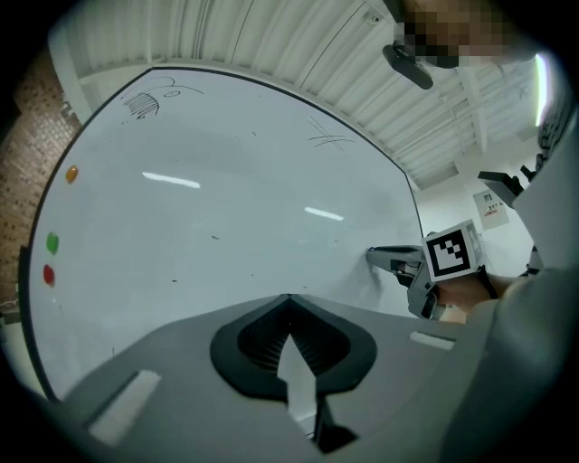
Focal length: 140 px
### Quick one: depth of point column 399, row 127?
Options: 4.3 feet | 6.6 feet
4.3 feet

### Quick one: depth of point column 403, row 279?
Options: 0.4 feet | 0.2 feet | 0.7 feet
0.7 feet

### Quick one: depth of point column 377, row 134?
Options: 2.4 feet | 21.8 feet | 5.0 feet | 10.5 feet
5.0 feet

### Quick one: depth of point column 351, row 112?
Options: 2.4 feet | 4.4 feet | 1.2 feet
4.4 feet

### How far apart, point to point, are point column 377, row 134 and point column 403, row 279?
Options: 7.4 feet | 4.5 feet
7.4 feet

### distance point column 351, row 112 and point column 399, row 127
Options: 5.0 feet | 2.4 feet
2.4 feet

